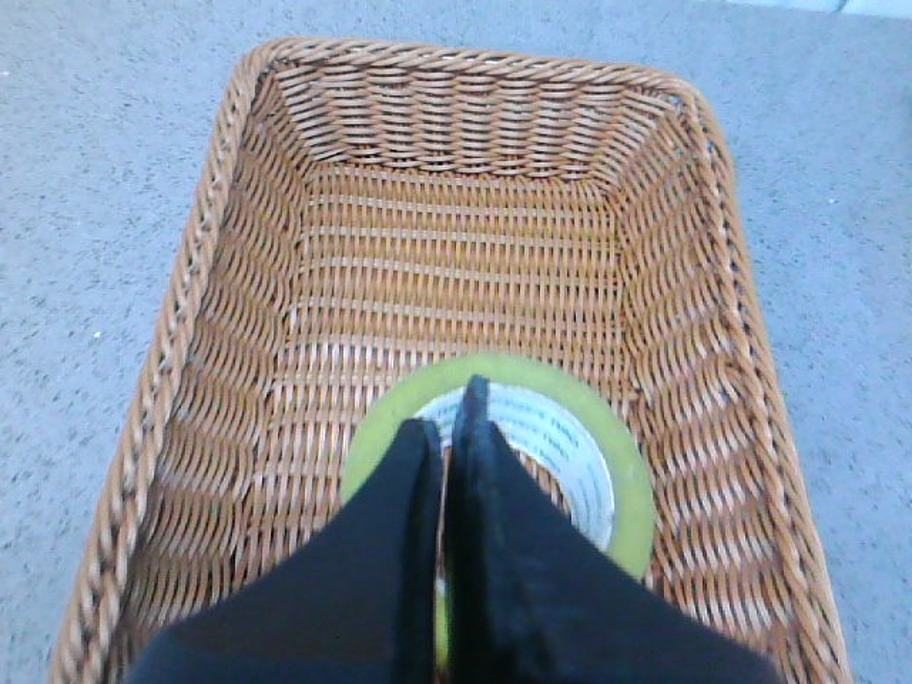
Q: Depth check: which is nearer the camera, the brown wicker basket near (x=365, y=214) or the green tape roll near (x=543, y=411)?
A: Closer: the green tape roll
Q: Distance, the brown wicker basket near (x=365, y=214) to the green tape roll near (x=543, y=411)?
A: Close to 162 millimetres.
